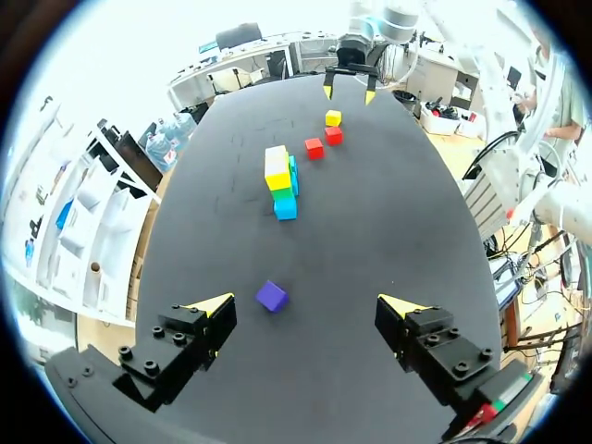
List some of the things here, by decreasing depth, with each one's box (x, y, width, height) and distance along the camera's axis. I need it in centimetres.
1. white desk: [167, 38, 126, 73], 204.8 cm
2. plastic water bottle: [174, 113, 23, 28], 158.0 cm
3. plastic water bottle: [146, 133, 32, 40], 152.8 cm
4. white storage box: [420, 103, 40, 32], 141.2 cm
5. black trash bin: [392, 90, 25, 26], 138.0 cm
6. yellow cube: [326, 110, 15, 17], 40.9 cm
7. red cube: [325, 127, 18, 19], 37.1 cm
8. red cube: [304, 138, 20, 22], 35.5 cm
9. blue cube: [274, 197, 24, 23], 29.6 cm
10. green block: [271, 187, 23, 14], 28.6 cm
11. yellow cube: [265, 153, 26, 38], 25.6 cm
12. purple cube: [256, 280, 33, 33], 23.6 cm

